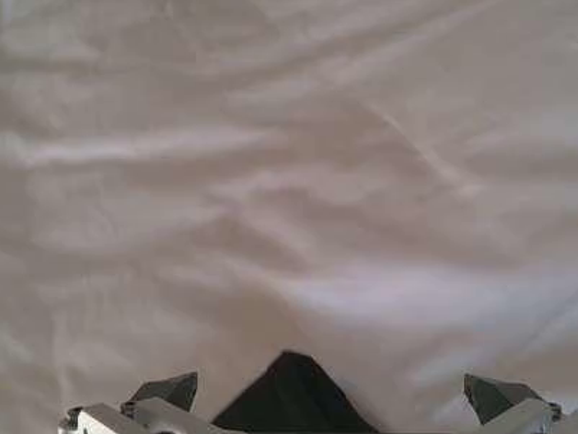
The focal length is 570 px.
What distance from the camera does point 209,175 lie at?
0.442 meters

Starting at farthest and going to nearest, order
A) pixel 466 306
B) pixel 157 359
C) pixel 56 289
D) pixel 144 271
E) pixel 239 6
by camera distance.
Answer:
1. pixel 239 6
2. pixel 56 289
3. pixel 144 271
4. pixel 157 359
5. pixel 466 306

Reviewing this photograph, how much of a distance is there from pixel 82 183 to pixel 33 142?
0.129 m

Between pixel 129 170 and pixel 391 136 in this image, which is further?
pixel 129 170

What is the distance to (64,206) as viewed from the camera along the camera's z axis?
520mm

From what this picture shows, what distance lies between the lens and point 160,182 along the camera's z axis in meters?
0.469

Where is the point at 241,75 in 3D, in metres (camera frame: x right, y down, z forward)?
(-0.040, -0.119, 0.488)

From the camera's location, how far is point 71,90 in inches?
24.76

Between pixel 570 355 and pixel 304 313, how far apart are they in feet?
0.472

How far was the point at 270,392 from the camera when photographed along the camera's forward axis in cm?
27.3

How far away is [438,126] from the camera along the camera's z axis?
347mm

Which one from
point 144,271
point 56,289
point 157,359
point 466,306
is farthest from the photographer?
point 56,289

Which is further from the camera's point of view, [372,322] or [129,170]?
[129,170]

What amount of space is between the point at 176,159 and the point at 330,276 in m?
0.199

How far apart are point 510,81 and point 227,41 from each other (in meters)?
0.281

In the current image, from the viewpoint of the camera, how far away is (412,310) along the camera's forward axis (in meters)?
0.296

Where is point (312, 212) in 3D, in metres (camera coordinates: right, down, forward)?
(0.015, -0.002, 0.367)

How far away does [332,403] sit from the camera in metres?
0.273

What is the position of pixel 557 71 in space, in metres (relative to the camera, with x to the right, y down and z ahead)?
(0.151, -0.082, 0.318)

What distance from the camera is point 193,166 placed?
0.457 meters

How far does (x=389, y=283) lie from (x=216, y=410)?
0.124 m

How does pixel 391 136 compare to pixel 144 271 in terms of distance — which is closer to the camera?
pixel 391 136

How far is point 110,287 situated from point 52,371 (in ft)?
0.239
